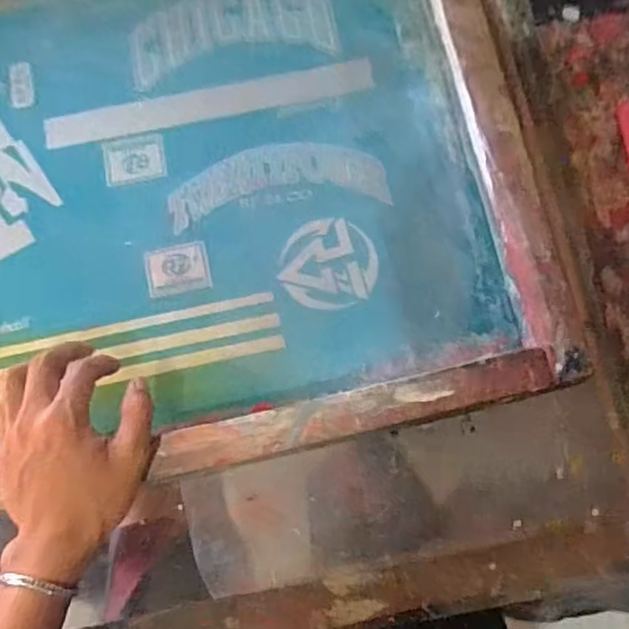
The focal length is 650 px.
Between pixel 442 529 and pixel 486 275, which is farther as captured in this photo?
pixel 486 275

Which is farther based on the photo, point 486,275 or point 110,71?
point 110,71

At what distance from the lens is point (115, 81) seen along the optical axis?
1.890 feet

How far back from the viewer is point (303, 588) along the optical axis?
0.437 meters

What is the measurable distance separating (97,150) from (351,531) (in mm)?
362

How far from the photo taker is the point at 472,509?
0.442 meters

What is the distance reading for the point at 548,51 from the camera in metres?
0.559

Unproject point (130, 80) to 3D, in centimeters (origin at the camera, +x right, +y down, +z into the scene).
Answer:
(-14.7, -18.2, 57.6)

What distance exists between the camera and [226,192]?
1.770ft

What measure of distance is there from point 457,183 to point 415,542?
10.65 inches

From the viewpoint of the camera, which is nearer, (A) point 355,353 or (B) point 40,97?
(A) point 355,353

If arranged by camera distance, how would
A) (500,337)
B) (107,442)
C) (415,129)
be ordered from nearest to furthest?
1. (107,442)
2. (500,337)
3. (415,129)

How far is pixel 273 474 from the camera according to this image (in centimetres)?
45.7

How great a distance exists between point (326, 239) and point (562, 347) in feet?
0.634

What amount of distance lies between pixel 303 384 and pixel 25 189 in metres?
0.273

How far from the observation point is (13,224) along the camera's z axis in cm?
53.8

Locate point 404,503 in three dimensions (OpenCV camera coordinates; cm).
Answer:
(6.6, 13.8, 44.9)

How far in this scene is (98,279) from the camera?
51.9cm

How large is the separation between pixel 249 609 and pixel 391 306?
24.5 centimetres

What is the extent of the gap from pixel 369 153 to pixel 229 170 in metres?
0.111

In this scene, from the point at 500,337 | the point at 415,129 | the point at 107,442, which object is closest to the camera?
the point at 107,442

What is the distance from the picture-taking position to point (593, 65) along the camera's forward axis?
1.801 feet

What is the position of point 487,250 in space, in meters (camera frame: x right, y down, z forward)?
(0.131, -0.043, 0.502)
